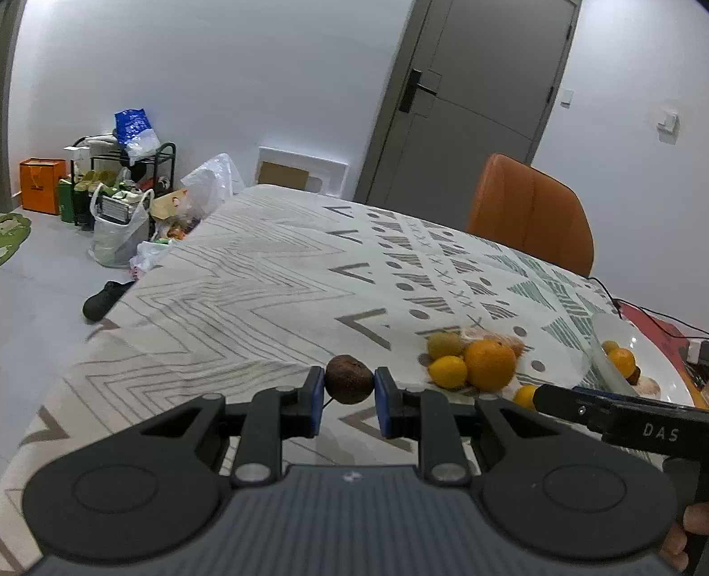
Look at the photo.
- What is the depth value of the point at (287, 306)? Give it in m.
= 0.25
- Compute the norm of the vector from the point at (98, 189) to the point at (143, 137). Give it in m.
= 0.34
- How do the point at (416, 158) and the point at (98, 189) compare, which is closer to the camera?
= point at (98, 189)
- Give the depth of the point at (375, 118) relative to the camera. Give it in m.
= 1.47
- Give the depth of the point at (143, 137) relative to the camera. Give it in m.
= 1.28
